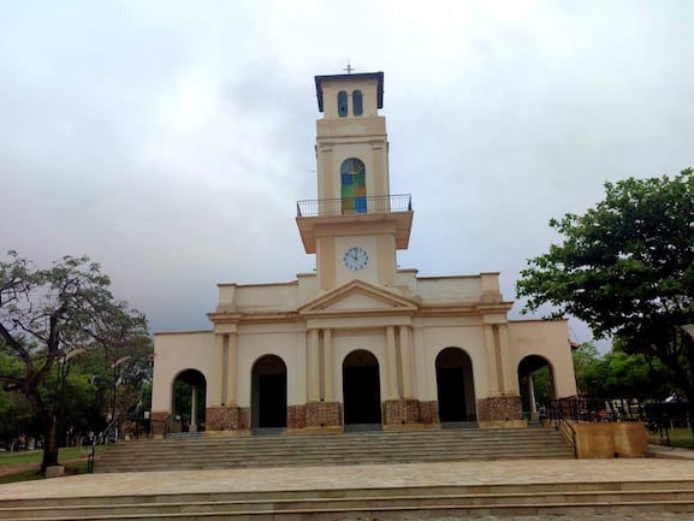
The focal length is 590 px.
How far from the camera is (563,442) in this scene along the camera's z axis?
17348mm

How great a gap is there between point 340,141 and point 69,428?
36.1 m

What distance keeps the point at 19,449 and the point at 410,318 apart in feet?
161

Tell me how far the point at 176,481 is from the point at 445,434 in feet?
30.3

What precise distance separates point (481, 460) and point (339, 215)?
11252mm

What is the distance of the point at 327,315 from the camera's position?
2272 cm

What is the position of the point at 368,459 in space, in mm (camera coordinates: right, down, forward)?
(619, 5690, 16920)

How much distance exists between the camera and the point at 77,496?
10.1m

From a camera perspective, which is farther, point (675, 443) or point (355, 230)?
point (355, 230)

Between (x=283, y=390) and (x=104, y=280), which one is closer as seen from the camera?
(x=104, y=280)

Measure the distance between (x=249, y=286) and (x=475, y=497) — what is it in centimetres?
1587

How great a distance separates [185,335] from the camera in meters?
23.7

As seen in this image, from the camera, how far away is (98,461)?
1767 centimetres

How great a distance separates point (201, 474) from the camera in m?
14.7

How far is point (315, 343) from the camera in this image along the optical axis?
22545 millimetres

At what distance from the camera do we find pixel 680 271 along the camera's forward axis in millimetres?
16018

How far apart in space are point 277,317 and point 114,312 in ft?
20.5

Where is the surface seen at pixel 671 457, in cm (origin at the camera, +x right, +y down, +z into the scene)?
(801, 487, 1470)

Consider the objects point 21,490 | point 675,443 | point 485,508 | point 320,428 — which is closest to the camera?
point 485,508

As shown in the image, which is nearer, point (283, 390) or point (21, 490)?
point (21, 490)

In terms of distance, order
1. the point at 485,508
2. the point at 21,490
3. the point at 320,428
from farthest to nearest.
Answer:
1. the point at 320,428
2. the point at 21,490
3. the point at 485,508

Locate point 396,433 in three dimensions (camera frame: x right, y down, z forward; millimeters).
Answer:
(1592, 5599, 19093)

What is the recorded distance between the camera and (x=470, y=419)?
24.1 m
